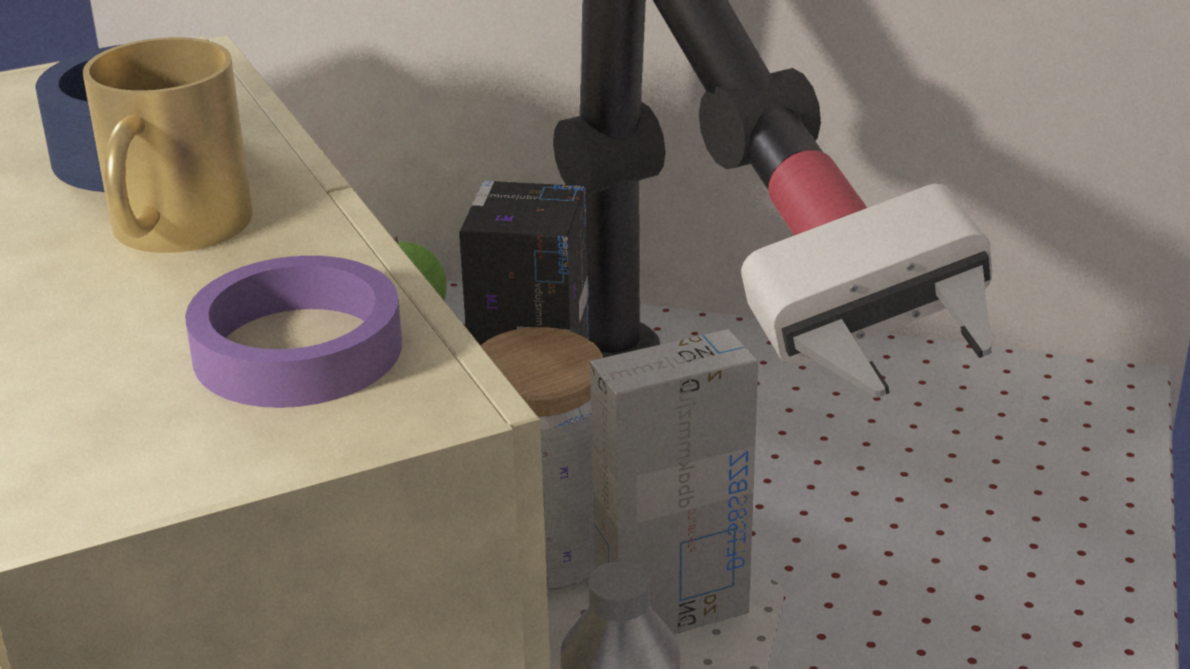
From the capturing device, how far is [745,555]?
40.08 inches

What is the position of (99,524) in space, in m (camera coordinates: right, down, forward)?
(-0.199, 0.076, 0.692)

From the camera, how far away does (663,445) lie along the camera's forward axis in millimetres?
953

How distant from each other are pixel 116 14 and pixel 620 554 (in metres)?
0.665

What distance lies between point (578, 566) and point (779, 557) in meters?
0.132

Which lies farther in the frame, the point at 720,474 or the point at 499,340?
the point at 499,340

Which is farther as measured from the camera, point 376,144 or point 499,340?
point 376,144

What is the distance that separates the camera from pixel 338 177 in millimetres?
960

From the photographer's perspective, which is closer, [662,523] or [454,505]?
[454,505]

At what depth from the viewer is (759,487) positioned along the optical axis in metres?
1.158

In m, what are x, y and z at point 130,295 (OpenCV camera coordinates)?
(-0.229, -0.019, 0.850)

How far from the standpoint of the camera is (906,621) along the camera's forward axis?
1039mm

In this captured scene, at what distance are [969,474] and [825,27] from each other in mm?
328

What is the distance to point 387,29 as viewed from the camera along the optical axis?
1.304m

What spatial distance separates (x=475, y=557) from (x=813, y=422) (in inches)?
19.73

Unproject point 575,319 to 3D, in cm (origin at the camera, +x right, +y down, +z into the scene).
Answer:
(-1.3, -1.0, 108.8)

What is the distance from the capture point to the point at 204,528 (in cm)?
69.8

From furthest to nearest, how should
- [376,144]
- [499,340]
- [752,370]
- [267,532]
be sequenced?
[376,144]
[499,340]
[752,370]
[267,532]

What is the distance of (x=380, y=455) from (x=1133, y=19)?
0.673 m

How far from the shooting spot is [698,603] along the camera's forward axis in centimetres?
102.3

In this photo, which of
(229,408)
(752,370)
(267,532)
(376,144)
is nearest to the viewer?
(267,532)

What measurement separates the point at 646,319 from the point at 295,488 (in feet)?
2.181

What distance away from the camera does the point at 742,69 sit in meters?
1.078
